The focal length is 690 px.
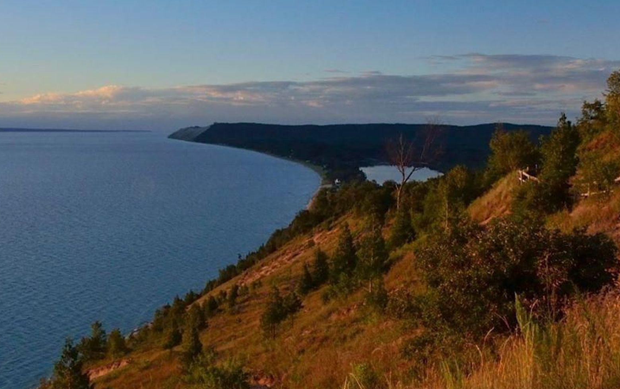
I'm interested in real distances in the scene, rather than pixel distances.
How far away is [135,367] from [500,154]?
77.0 ft

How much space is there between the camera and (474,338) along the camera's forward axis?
9.58 m

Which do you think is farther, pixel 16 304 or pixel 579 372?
pixel 16 304

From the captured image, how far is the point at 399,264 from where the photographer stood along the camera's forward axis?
31.1 metres

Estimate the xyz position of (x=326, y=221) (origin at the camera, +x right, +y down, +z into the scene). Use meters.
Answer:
(1.53, 2.52, 63.66)

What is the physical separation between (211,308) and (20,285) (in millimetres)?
16674

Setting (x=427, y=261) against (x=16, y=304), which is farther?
(x=16, y=304)

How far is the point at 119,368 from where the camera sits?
110 ft

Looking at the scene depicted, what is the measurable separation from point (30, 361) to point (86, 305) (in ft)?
37.6

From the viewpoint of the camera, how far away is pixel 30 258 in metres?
57.4

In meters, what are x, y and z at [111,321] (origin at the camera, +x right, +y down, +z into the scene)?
(-12.46, 8.02, 43.38)

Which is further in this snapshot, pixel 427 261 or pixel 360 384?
pixel 427 261

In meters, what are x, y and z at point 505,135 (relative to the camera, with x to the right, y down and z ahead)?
(11.81, -3.52, 41.25)

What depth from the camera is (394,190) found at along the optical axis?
5690cm

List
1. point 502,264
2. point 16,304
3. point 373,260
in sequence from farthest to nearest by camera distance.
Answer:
point 16,304 > point 373,260 > point 502,264

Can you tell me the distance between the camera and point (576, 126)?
37.5 meters

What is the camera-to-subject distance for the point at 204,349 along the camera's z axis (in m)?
27.8

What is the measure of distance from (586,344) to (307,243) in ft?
166

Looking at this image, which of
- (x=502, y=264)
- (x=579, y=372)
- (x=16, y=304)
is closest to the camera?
(x=579, y=372)

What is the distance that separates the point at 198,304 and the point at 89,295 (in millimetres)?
11231

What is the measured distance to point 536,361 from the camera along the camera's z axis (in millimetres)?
6432

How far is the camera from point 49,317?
41.1m

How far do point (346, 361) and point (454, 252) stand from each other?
556 centimetres
